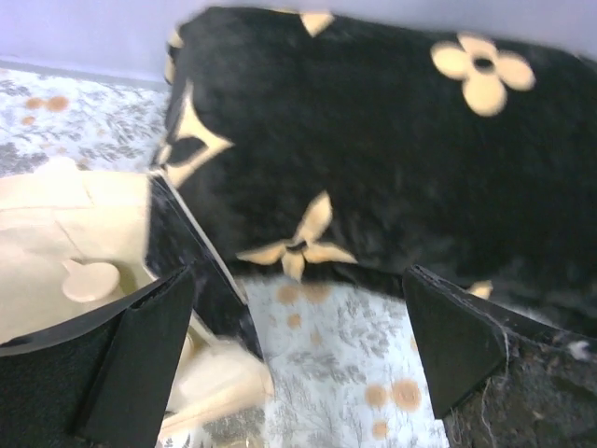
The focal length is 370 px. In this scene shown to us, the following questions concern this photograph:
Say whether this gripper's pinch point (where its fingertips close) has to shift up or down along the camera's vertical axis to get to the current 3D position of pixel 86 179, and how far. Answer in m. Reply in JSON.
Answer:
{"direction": "up", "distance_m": 0.056}

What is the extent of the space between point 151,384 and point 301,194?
0.28 metres

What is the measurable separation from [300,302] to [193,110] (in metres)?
0.29

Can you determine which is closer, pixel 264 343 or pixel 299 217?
pixel 299 217

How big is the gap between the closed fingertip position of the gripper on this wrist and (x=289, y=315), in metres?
0.38

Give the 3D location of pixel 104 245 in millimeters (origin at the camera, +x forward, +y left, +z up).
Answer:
(339, 184, -16)

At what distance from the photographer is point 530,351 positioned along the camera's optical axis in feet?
0.22

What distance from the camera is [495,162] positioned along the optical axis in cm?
35.5

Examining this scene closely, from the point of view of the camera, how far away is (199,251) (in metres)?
0.32

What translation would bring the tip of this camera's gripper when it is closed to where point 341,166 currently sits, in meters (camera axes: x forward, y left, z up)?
(0.210, -0.040, 0.079)

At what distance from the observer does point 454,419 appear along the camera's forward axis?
0.335 feet

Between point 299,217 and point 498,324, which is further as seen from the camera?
point 299,217

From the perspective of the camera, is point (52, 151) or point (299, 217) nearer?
point (299, 217)

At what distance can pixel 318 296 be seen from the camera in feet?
1.72

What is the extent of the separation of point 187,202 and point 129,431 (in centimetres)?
30.5

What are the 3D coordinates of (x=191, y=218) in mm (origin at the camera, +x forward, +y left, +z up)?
(316, 95, 8)

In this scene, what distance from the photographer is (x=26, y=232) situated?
323 mm

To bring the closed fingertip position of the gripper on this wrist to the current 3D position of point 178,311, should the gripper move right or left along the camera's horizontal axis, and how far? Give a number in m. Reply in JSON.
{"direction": "left", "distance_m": 0.043}

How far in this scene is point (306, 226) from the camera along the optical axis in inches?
15.78

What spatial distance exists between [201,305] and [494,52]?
39.9cm

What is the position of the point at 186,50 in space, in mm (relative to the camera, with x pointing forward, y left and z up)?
(446, 142, 218)

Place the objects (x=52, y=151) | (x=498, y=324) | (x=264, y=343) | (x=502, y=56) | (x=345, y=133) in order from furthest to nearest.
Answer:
(x=52, y=151), (x=264, y=343), (x=502, y=56), (x=345, y=133), (x=498, y=324)

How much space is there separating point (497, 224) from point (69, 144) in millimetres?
651

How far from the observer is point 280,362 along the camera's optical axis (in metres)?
0.48

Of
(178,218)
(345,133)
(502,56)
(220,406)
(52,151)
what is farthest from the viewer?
(52,151)

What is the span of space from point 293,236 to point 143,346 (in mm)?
313

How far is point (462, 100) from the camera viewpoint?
361mm
